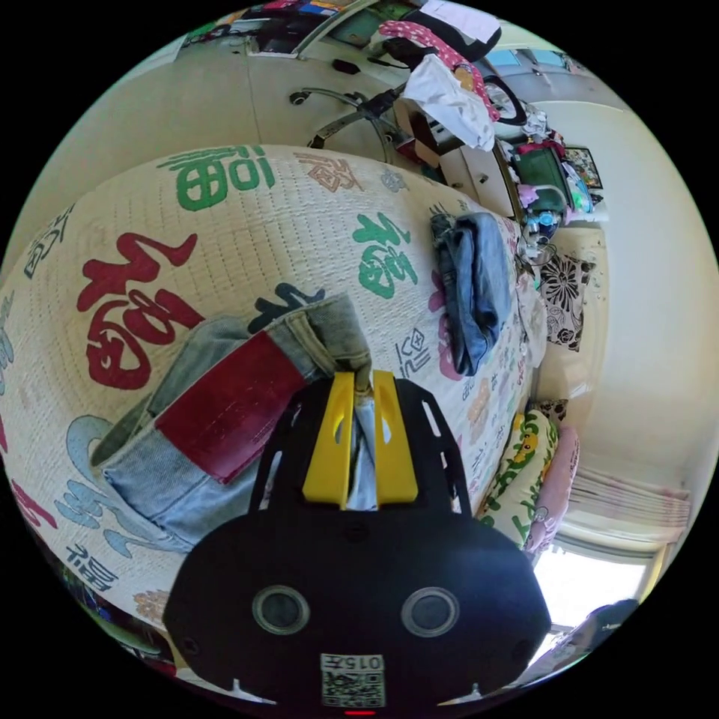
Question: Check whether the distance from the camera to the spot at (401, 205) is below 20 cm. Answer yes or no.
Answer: no

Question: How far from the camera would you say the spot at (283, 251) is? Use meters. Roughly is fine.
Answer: approximately 0.16 m

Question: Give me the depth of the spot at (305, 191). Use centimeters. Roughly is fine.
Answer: approximately 16 cm

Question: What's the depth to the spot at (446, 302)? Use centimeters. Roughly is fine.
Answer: approximately 32 cm

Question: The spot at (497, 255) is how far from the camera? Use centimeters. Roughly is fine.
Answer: approximately 34 cm

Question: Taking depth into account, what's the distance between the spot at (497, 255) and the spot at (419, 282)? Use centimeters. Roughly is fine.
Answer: approximately 23 cm

